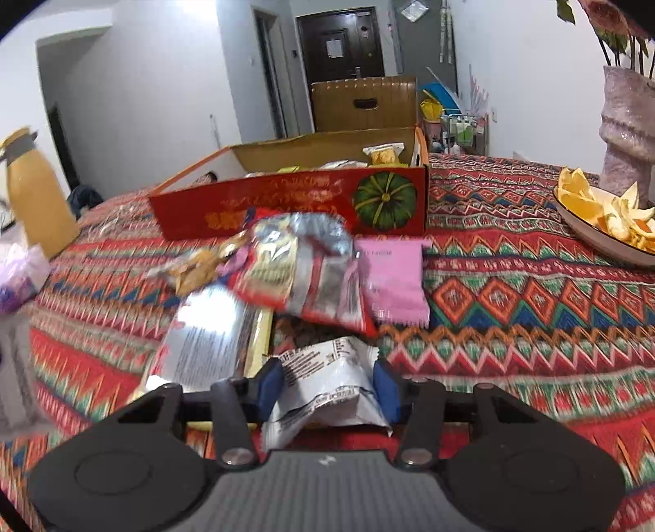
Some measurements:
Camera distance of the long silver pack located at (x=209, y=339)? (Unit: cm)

approx. 19.2 cm

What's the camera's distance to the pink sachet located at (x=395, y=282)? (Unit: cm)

approx. 20.0 cm

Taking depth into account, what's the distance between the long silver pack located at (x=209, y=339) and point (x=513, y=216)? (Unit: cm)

approx. 32.9 cm

